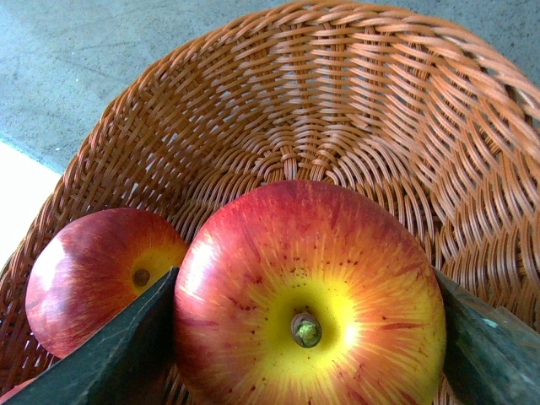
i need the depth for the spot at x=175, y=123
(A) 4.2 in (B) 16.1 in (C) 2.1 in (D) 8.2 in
(D) 8.2 in
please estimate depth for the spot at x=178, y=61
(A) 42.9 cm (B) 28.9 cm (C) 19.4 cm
(C) 19.4 cm
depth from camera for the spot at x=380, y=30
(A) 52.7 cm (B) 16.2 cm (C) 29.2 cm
(B) 16.2 cm
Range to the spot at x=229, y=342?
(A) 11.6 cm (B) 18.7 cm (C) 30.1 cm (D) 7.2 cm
(D) 7.2 cm
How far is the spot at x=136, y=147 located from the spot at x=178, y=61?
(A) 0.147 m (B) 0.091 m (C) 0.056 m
(C) 0.056 m
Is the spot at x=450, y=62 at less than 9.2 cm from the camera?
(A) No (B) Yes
(A) No
